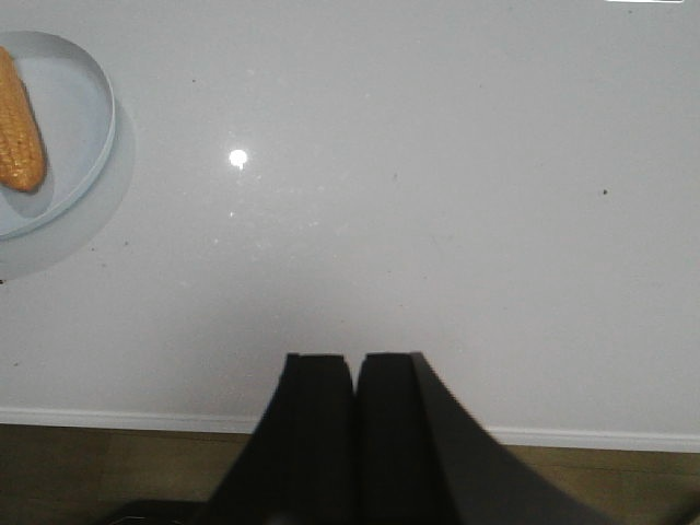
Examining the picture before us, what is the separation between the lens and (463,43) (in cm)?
44.6

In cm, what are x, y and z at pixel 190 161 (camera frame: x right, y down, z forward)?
(-11.9, -6.8, 41.2)

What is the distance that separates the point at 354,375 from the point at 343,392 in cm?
25.6

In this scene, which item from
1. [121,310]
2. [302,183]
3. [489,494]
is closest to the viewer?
[489,494]

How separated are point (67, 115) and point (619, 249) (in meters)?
0.426

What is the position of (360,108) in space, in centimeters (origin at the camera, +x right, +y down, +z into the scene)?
(1.1, -11.1, 42.5)

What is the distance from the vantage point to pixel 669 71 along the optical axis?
430mm

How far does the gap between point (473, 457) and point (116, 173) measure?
0.395m

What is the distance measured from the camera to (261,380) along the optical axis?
1.149 ft

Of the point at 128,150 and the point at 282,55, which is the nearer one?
the point at 128,150

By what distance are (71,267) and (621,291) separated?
1.245ft

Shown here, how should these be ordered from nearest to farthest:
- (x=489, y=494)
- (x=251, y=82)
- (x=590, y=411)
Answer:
(x=489, y=494), (x=590, y=411), (x=251, y=82)

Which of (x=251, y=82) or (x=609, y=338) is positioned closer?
(x=609, y=338)

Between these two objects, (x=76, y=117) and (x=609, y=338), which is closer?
(x=609, y=338)

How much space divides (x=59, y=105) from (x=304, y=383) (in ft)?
1.391

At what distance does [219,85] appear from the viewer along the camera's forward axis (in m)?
0.437

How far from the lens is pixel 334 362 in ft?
0.348

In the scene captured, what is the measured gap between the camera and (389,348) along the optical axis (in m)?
0.356

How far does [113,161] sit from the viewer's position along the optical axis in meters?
0.414

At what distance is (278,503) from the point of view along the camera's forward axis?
0.229 ft

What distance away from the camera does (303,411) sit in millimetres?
90

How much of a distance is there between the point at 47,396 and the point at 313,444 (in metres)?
0.334

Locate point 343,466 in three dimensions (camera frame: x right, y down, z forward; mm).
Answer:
(0, 32, 79)
